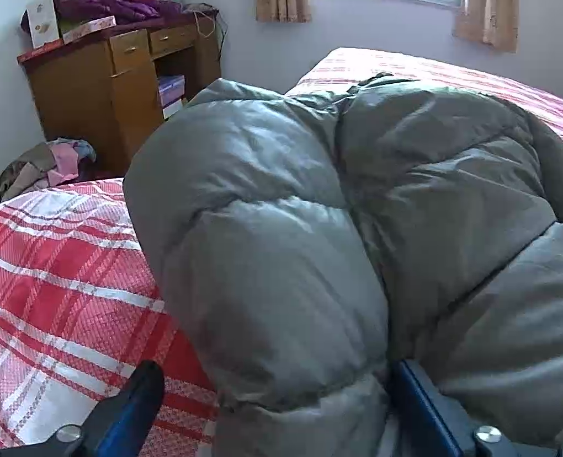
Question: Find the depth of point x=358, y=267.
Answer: around 4.0 inches

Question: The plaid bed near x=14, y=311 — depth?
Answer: around 7.2 inches

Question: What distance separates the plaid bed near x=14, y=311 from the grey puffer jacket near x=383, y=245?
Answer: around 9.5 inches

